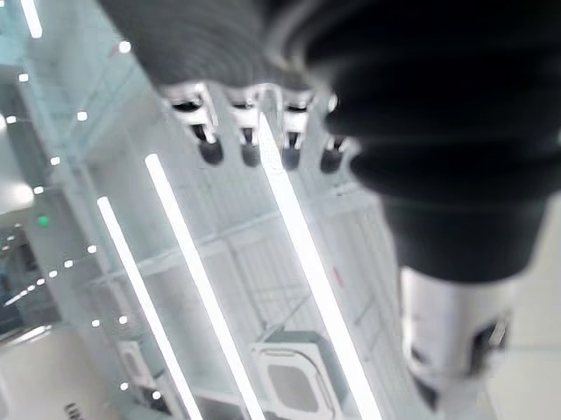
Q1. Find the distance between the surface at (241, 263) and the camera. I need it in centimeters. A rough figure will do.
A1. ~239 cm

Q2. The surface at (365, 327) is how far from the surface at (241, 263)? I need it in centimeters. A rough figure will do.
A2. ~116 cm

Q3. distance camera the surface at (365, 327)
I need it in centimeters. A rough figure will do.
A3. ~182 cm

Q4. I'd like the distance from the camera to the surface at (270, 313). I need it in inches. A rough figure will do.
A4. ~92 in

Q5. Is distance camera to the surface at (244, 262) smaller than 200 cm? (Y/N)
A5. N

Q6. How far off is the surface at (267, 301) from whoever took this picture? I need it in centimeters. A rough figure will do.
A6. ~233 cm

